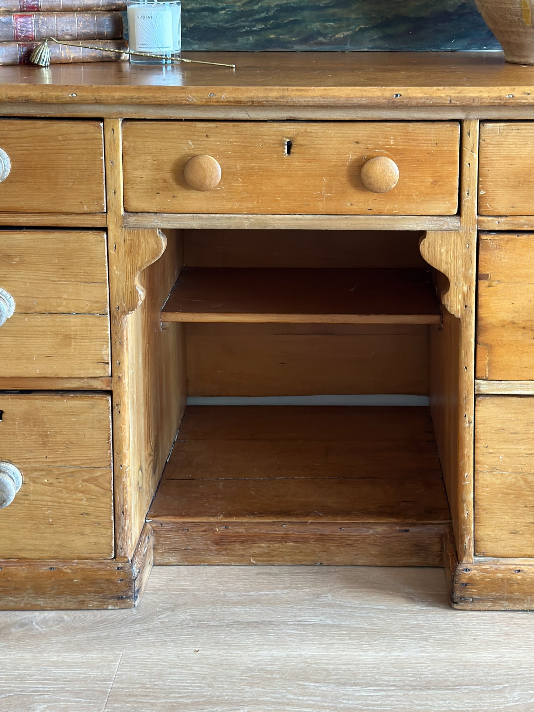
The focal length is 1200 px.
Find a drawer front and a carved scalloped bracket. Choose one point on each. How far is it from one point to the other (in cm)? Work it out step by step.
Drawer front: pixel (291, 169), depth ≈ 166.7 cm
Carved scalloped bracket: pixel (449, 265), depth ≈ 170.3 cm
Offset across the image ≈ 26.1 cm
Depth offset = 170.3 − 166.7 = 3.6 cm
Straight-line distance = √(offset across the image² + depth offset²) = √(26.1² + 3.6²) = 26.3 cm
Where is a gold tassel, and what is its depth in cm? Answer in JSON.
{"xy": [46, 54], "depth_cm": 182.2}
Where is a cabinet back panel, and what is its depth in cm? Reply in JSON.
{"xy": [305, 360], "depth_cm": 229.5}
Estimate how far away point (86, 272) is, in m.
1.714
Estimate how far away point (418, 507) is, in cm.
193.5
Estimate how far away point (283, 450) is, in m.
2.131
